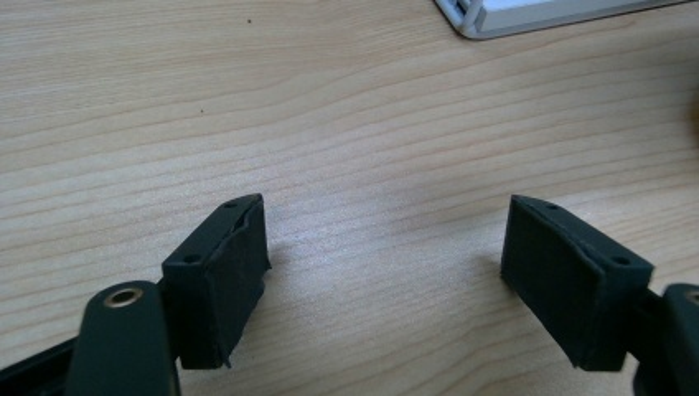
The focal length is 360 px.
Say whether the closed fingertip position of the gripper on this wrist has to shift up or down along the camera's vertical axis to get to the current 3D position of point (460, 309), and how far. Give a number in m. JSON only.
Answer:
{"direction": "down", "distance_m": 0.024}

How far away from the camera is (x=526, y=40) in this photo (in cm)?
15.5

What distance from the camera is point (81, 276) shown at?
0.104 metres

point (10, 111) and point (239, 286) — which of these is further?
point (10, 111)

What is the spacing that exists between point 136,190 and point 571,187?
0.476ft

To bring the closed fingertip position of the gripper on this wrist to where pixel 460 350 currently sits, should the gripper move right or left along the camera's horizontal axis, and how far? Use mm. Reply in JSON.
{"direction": "right", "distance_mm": 20}

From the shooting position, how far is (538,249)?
0.254 feet

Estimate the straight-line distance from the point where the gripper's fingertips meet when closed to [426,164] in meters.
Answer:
0.027

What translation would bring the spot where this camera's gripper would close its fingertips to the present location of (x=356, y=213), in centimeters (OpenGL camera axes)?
(-0.7, 0.3, -0.1)

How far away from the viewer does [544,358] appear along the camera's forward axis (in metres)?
0.093

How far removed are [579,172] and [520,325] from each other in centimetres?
6.0

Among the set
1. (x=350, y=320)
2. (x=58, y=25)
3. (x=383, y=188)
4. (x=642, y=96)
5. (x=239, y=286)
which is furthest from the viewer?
(x=58, y=25)

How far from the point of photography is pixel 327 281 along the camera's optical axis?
0.103 m

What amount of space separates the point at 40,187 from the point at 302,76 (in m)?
0.099

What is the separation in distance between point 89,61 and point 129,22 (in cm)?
2.8

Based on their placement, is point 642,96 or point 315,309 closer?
point 315,309

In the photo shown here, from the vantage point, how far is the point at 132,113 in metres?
0.134

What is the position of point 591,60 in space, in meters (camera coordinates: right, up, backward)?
(0.102, 0.058, -0.149)

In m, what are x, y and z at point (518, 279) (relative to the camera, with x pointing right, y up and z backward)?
(0.043, -0.021, -0.090)

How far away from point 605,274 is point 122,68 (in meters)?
0.175

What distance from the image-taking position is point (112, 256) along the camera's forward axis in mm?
107

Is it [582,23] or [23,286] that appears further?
[582,23]

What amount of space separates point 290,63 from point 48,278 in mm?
110

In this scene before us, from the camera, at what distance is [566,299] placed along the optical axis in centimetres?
7.0

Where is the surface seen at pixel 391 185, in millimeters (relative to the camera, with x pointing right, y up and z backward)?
(14, 4, -119)

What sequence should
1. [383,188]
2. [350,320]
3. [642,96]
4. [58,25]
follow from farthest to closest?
[58,25] → [642,96] → [383,188] → [350,320]

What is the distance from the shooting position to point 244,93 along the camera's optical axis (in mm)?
139
